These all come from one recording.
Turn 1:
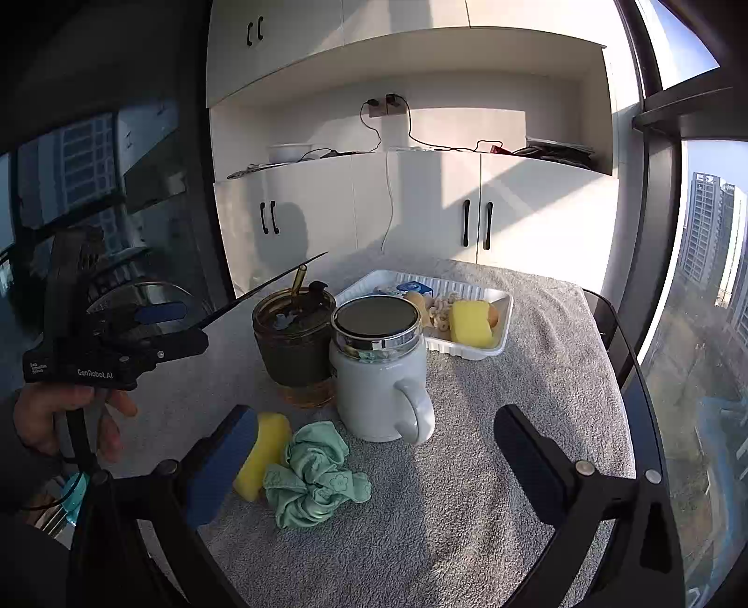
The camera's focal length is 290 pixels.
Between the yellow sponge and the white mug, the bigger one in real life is the white mug.
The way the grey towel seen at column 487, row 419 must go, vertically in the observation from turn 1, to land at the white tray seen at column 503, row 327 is up.
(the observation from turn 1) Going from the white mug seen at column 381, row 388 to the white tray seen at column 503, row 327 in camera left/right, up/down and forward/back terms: 17.2 centimetres right, 4.6 centimetres up and 14.6 centimetres forward.
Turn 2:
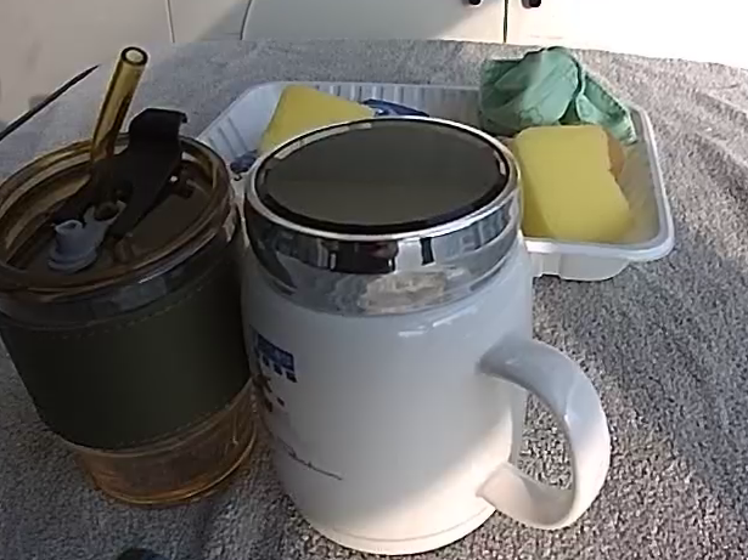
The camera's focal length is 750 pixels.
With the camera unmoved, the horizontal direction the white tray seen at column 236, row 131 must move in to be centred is right.
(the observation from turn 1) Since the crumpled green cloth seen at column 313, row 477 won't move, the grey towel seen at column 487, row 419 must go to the left in the image to meet it.
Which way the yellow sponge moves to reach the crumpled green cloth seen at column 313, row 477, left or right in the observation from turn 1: left.
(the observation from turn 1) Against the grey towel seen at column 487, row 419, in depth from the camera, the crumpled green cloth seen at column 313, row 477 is closer.
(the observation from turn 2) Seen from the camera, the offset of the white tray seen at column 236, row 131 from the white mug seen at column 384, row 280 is 13.7 centimetres left, 12.1 centimetres up and 27.0 centimetres forward.
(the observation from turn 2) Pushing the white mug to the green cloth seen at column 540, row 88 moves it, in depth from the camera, farther
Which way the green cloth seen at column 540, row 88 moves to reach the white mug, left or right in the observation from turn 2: left.
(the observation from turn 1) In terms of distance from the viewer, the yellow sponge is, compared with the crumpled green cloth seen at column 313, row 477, farther.
